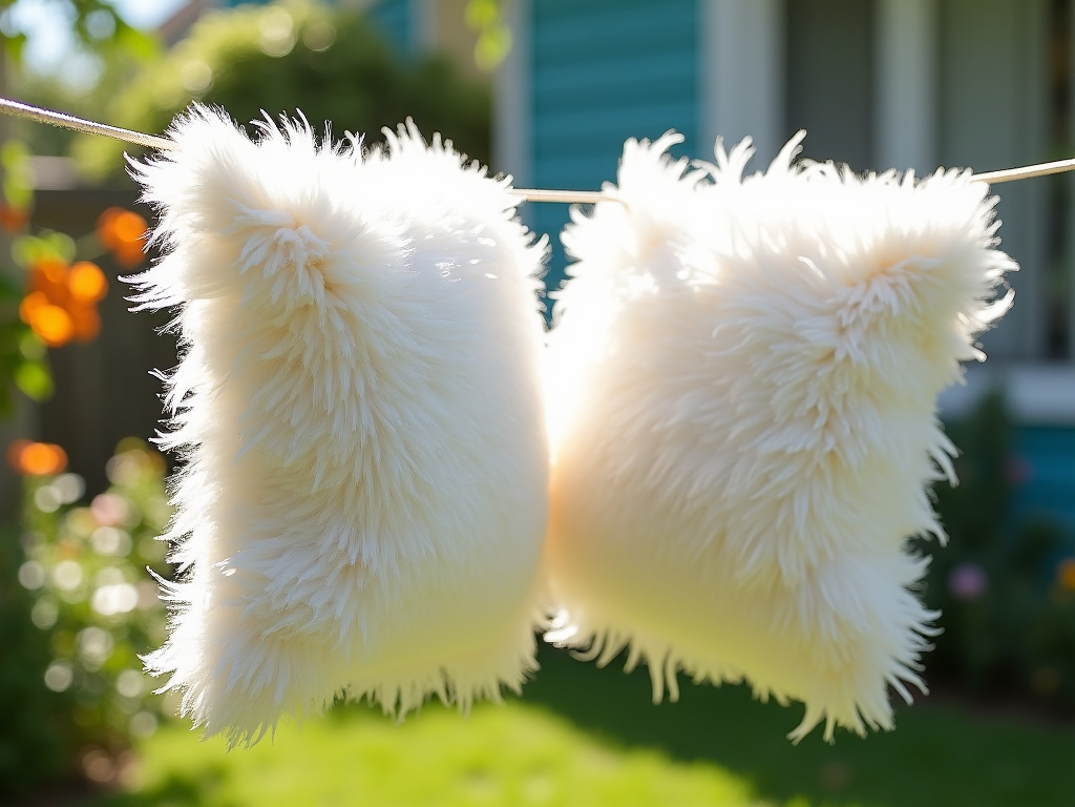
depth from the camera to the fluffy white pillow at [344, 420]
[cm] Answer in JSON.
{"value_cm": 122.3}
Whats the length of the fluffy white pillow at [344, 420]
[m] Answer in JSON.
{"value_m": 0.420}
